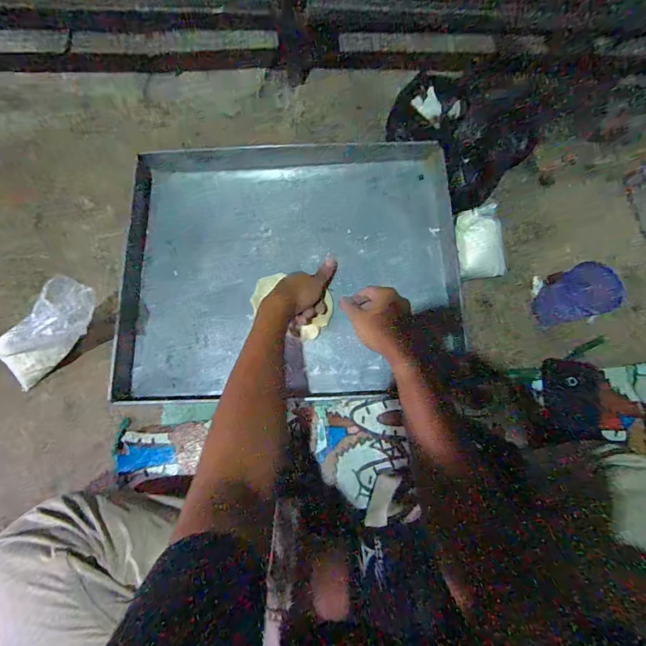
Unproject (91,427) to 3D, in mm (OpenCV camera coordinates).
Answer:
(-355, 161, 576)

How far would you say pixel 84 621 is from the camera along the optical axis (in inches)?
13.96

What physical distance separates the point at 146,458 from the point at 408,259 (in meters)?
0.496

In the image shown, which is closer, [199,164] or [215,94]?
[199,164]

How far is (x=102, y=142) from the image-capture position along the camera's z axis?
67.4 cm

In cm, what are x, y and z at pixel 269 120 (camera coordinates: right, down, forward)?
(-9.9, -37.7, 69.6)

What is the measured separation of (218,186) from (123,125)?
22.5 centimetres

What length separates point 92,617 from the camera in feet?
1.170

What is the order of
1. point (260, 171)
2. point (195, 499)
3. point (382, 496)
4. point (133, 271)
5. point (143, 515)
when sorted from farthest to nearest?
1. point (260, 171)
2. point (133, 271)
3. point (382, 496)
4. point (143, 515)
5. point (195, 499)

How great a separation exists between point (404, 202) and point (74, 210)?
57.3 centimetres

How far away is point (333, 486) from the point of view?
0.530 metres

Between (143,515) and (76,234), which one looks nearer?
(143,515)

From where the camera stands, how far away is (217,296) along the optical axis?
2.014ft

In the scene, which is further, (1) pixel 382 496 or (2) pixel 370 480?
(2) pixel 370 480

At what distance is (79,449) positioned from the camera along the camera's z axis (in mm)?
566

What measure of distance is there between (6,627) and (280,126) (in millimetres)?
763

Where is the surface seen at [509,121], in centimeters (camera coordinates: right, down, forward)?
(28.2, -30.3, 56.5)

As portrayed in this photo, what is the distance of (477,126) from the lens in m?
0.598

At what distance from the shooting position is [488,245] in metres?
0.578

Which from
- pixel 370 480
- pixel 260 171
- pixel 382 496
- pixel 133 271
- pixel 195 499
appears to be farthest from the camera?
pixel 260 171

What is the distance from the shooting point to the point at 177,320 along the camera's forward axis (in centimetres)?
59.6

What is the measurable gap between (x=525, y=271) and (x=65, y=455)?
777 millimetres

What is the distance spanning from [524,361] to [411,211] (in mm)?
299
